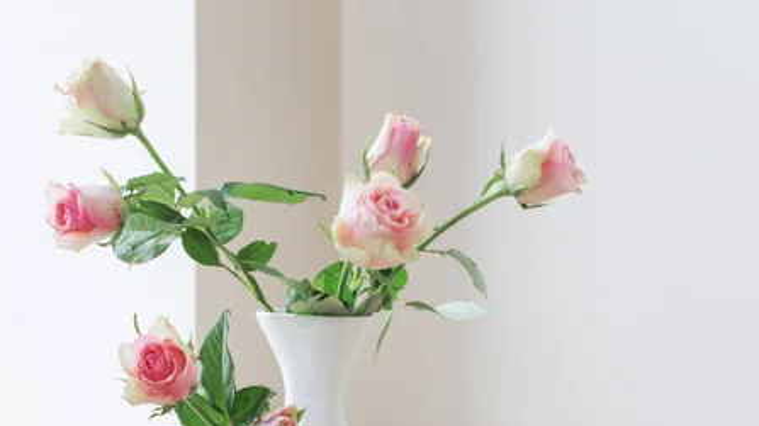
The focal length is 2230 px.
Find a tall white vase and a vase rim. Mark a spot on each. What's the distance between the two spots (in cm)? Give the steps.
Tall white vase: pixel (326, 418), depth ≈ 145.5 cm
Vase rim: pixel (308, 318), depth ≈ 143.5 cm
Offset across the image ≈ 6.6 cm
Depth offset = 145.5 − 143.5 = 2.0 cm
Total distance = √(offset across the image² + depth offset²) = √(6.6² + 2.0²) = 6.9 cm
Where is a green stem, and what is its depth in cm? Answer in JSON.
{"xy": [223, 248], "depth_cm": 139.8}
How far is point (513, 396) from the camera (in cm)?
182.3
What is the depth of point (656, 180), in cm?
173.4
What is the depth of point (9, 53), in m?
1.882
